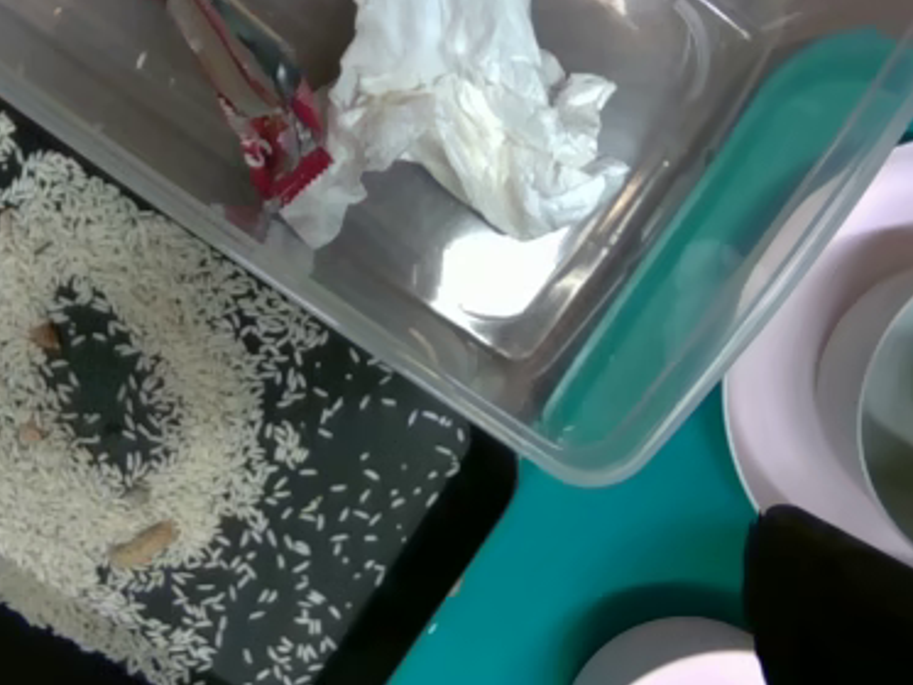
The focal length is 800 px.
Prompt: How far ahead of your fingertips is the white napkin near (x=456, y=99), counting only the way the gripper faces?
Response: 0.190 metres in the pointing direction.

Prompt: From the jaws, how far left or right is the white napkin?
Response: Should be 0.029 metres to the right.

Prompt: What vertical correction in the tool frame aligns the tool tip with the white napkin?
Response: 0.003 metres up in the tool frame.

